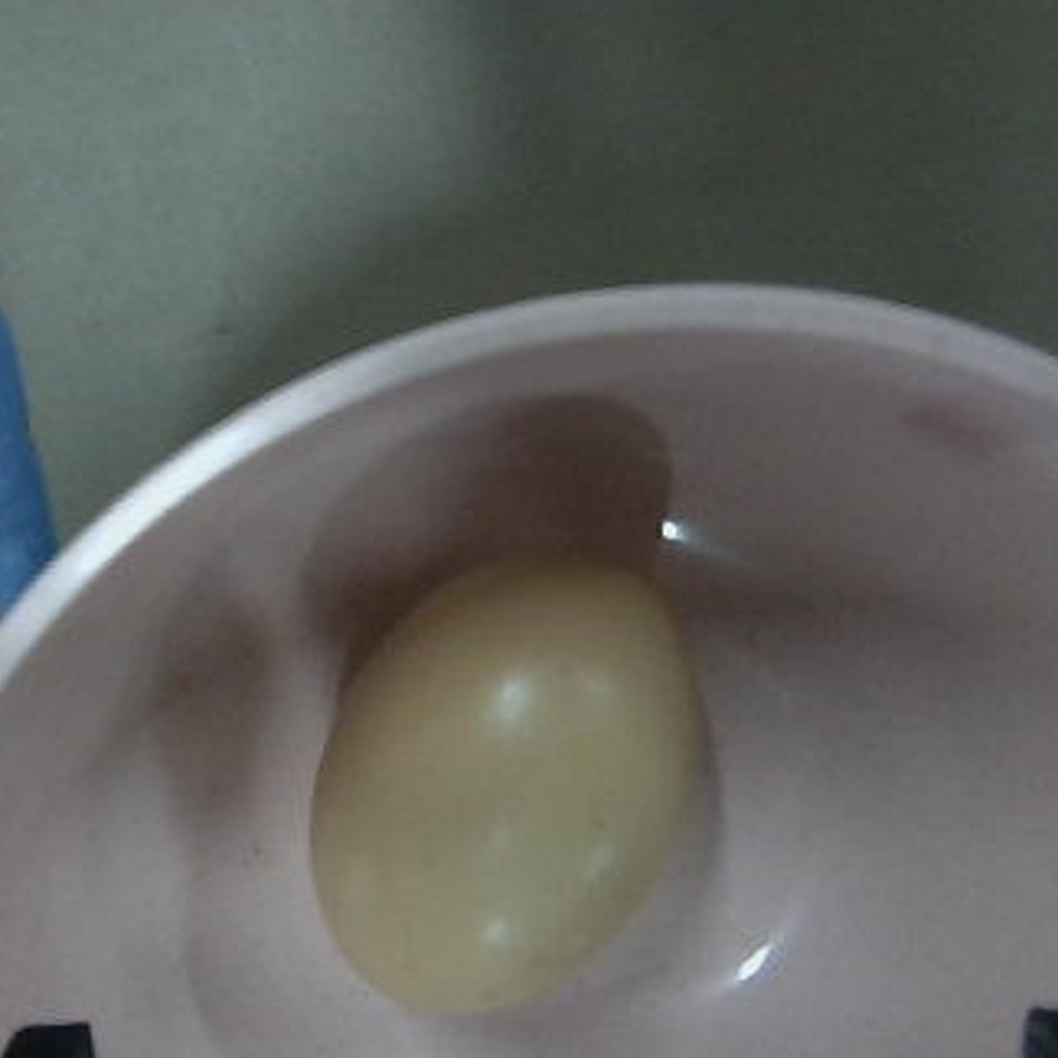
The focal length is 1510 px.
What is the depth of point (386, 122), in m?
0.19
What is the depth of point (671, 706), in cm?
17.2
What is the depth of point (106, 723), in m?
0.16
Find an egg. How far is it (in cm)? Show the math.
Pixel: (511, 762)
Edge pixels: (429, 1010), (579, 561)
Size in the image = √((579 − 429)² + (1010 − 561)²) = 473 px
Real size ≈ 5.4 cm
Distance from the camera = focal length × real size ÷ size in the image = 1510 × 5.4 ÷ 473 = 17.2 cm
